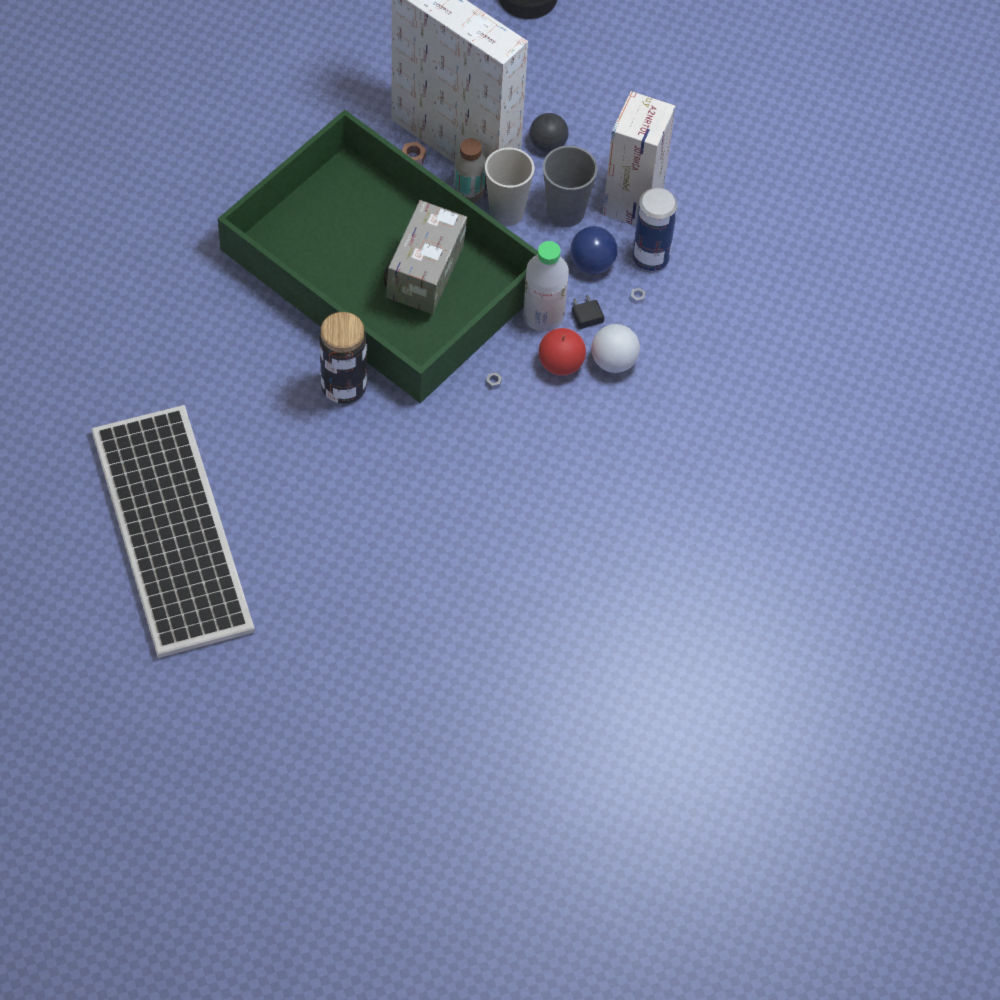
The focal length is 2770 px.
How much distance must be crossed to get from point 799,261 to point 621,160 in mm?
304

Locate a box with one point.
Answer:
[456, 76]

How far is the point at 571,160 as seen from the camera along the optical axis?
392.0 cm

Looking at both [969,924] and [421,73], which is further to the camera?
[421,73]

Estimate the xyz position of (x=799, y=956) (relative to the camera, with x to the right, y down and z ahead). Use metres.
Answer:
(0.369, 0.562, 3.418)

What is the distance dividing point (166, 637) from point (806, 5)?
4.635 ft

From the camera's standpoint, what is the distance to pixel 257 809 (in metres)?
3.49

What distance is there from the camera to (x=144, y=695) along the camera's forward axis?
3566mm

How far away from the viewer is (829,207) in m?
3.99

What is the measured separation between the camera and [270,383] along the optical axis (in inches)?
149.98

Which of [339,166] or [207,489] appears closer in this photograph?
[207,489]

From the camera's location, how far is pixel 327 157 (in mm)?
3990

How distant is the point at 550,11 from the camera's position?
415.1cm

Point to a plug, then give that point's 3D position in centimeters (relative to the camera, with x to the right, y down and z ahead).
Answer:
(587,313), at (12.2, -26.0, 386.5)

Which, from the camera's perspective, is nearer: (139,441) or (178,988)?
(178,988)

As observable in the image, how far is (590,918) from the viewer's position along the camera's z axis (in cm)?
343.3

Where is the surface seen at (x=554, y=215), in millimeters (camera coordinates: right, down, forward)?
(77, -404, 3940)

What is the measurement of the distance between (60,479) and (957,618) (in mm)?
1209

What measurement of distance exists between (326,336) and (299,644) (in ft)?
1.35
